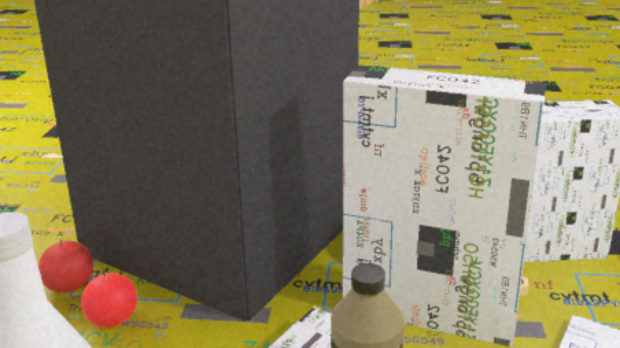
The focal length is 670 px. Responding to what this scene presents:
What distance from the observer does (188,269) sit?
2.663ft

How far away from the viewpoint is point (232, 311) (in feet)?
2.62

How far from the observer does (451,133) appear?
2.160 ft

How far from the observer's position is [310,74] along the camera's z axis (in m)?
0.78

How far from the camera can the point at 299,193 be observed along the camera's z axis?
82.8 centimetres

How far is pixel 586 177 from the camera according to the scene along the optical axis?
2.728 ft

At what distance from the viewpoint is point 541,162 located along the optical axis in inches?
32.21

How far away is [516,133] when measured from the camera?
63.5cm

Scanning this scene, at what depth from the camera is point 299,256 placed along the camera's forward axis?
86.7 cm
